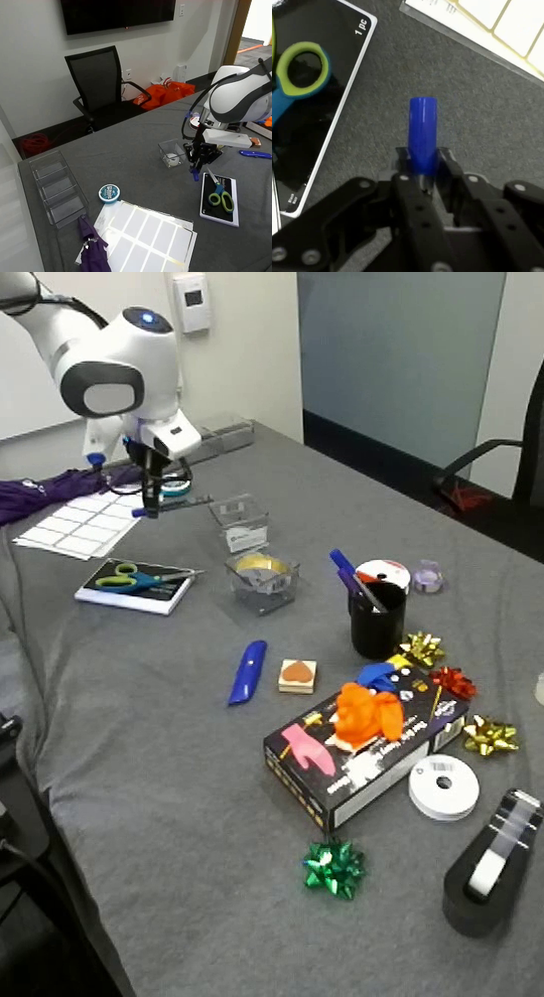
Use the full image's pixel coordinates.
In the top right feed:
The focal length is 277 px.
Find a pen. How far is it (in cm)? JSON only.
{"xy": [423, 134], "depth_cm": 16.1}
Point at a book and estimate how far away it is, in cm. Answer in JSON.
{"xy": [311, 132], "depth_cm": 24.4}
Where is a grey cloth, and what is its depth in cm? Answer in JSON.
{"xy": [491, 113], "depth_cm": 30.5}
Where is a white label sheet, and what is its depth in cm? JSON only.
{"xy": [534, 34], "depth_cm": 30.2}
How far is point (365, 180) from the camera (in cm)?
12.1
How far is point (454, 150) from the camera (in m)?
0.299
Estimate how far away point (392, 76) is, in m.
0.271
